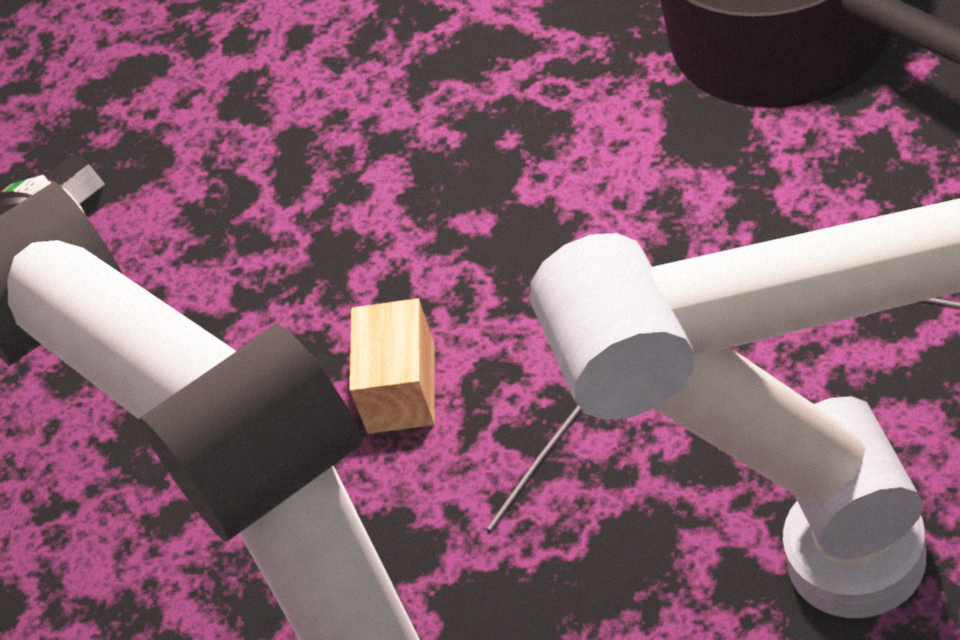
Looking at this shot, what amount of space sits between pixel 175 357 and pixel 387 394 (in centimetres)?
49.2

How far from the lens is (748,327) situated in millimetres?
1129

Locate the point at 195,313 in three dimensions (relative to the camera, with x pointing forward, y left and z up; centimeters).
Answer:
(158.7, 20.3, 0.5)

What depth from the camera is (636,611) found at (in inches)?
53.82

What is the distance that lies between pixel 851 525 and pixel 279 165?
0.586 metres

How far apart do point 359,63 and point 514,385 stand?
0.346 meters

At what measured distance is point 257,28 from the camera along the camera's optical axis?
5.767 ft

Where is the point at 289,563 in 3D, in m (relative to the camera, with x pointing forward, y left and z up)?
(0.976, 0.083, -0.107)

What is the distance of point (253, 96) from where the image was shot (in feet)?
5.615

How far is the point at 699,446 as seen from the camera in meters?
1.433

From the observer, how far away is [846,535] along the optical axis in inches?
49.86

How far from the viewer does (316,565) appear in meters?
0.979

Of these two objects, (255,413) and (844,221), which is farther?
(844,221)

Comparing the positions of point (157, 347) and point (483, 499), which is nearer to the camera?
point (157, 347)

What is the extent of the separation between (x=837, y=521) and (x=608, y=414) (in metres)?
0.206

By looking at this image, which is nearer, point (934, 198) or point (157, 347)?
point (157, 347)

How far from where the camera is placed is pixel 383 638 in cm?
102.8
